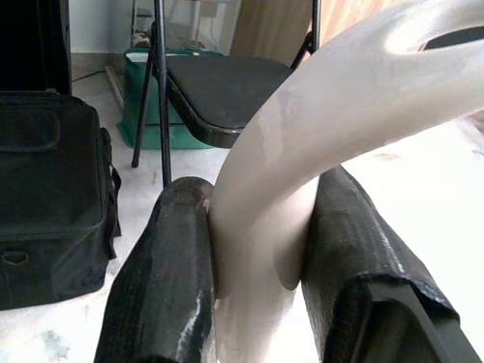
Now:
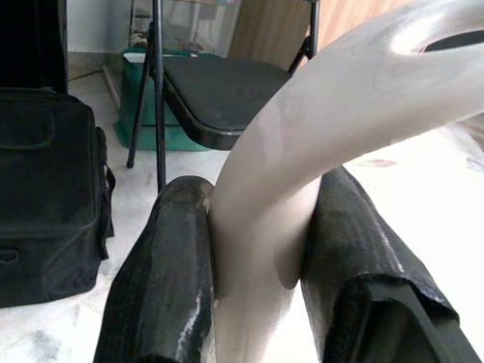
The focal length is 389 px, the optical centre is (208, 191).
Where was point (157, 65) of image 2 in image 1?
[160, 64]
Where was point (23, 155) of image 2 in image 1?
[30, 157]
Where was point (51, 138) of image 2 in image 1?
[57, 140]
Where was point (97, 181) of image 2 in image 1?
[103, 181]
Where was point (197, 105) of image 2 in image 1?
[201, 104]
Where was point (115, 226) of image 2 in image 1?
[122, 225]
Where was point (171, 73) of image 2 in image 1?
[174, 72]
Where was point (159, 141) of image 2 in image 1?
[163, 141]
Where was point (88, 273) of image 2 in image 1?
[96, 273]
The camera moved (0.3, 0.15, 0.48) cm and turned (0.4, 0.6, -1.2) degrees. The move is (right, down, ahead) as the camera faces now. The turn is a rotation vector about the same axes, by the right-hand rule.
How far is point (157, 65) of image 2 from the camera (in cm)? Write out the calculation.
In image 1: (160, 64)
Lens distortion: small
Without the rotation = (160, 64) rotated by (-0.4, -0.6, 1.2) degrees = (159, 66)
Shift in x = 159 - 157 = 2 px, too small to triangulate
Estimated depth: about 86.7 cm
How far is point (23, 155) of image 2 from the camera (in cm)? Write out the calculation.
In image 1: (30, 157)
Lens distortion: small
Without the rotation = (30, 157) rotated by (-0.4, -0.6, 1.2) degrees = (26, 156)
Shift in x = 26 - 23 = 3 px, too small to triangulate
Estimated depth: about 85.2 cm
